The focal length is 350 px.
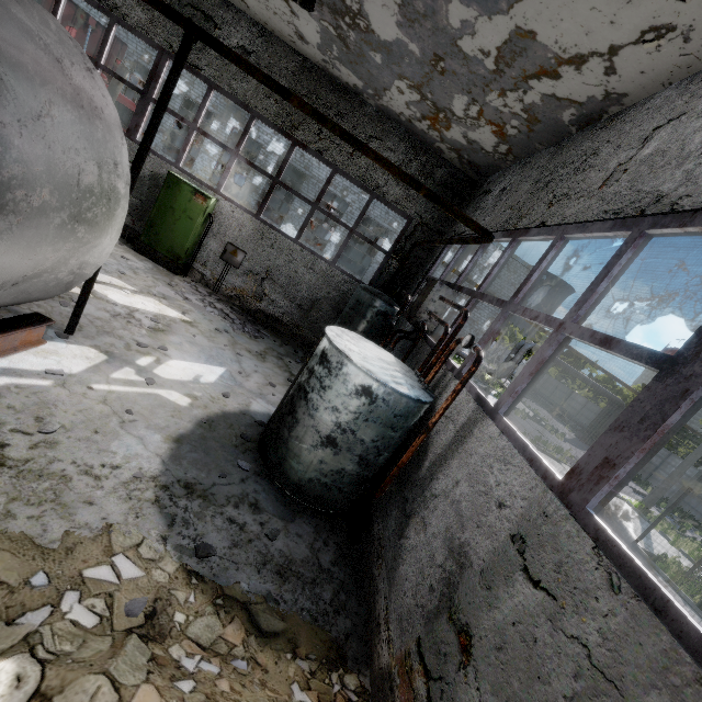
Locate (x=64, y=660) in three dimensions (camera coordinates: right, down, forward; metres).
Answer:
(-1.74, 1.88, 2.13)

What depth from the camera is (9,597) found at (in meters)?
2.50

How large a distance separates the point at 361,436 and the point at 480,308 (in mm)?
33504

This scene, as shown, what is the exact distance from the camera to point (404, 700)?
115 inches

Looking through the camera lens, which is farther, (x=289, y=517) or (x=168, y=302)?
(x=168, y=302)

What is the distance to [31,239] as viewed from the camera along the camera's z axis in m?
3.31

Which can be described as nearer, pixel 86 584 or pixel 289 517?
pixel 86 584

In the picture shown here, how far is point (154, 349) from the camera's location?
249 inches

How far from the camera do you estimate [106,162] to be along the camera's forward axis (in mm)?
3904

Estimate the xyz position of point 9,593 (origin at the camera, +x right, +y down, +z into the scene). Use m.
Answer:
(-2.45, 1.74, 2.51)

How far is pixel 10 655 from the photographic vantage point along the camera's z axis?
6.85 ft

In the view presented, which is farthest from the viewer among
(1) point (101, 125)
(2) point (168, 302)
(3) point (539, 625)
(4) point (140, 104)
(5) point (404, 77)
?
(4) point (140, 104)

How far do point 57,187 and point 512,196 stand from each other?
715 centimetres

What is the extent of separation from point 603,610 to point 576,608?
0.56ft

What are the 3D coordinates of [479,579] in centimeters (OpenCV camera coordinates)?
(106, 188, 288)

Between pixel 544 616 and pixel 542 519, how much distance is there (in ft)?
2.04

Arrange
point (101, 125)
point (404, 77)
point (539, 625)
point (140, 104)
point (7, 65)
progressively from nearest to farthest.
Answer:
point (539, 625) → point (7, 65) → point (101, 125) → point (404, 77) → point (140, 104)

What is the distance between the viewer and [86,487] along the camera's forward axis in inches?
138

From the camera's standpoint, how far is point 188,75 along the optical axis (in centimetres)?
2931

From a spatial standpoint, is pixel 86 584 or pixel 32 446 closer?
pixel 86 584

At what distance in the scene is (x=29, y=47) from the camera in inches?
119

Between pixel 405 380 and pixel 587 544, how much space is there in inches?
125

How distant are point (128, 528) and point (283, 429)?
216cm
